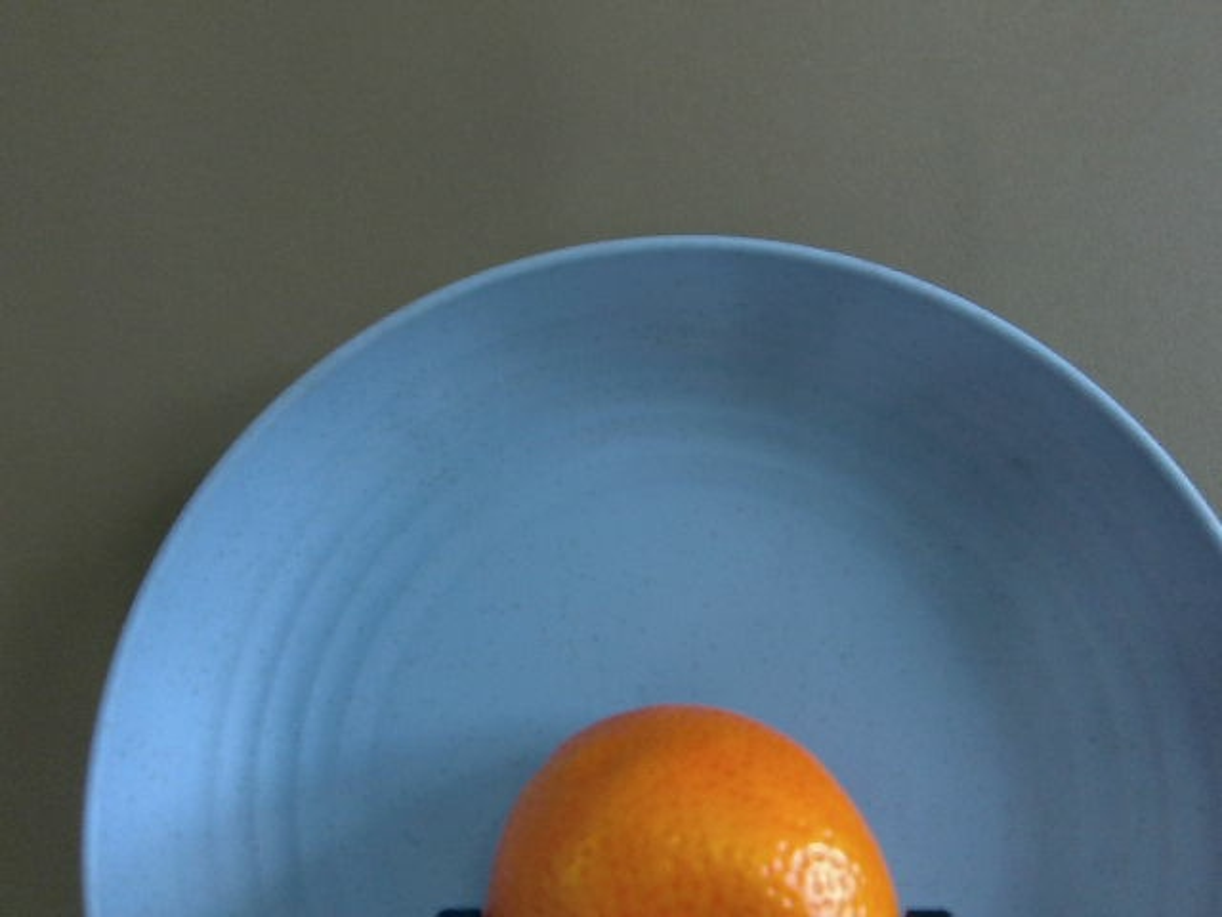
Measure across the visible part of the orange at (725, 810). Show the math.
Physical span ≈ 5.4 cm
Opposite edges: (512, 810), (858, 810)
Apparent span = 858 - 512 = 346 px
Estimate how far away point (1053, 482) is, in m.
0.172
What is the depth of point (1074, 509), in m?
0.171
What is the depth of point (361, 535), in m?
0.186
